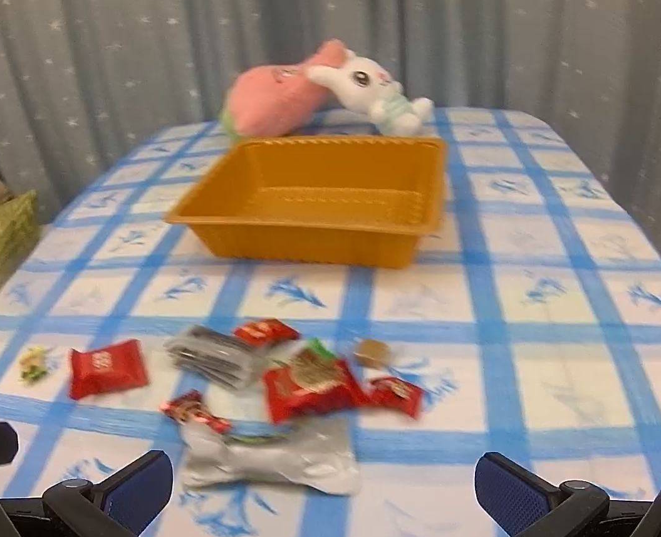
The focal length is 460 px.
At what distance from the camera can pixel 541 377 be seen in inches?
12.70

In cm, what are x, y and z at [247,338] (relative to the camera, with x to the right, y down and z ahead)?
(-6.5, 5.4, 36.0)

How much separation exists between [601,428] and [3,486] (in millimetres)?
455

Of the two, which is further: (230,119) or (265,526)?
(230,119)

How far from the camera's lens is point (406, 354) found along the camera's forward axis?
1.176 feet

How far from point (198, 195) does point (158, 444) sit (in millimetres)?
285

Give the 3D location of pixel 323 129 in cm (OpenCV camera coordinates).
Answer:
(-1.2, -25.4, 82.6)

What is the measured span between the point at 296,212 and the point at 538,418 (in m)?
0.369

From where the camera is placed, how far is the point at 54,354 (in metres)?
0.397

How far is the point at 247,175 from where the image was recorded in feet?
1.962

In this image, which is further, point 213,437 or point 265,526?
point 213,437

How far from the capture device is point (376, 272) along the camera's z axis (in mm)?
453

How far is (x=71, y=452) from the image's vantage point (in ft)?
0.980

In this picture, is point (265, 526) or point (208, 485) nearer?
point (265, 526)

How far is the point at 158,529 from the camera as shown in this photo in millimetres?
247

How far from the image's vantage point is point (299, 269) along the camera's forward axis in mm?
468

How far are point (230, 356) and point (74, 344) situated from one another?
185mm

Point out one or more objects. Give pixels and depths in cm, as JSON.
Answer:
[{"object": "small brown sweet", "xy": [372, 353], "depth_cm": 35.0}, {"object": "crumpled silver foil packet", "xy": [272, 465], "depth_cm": 26.6}]
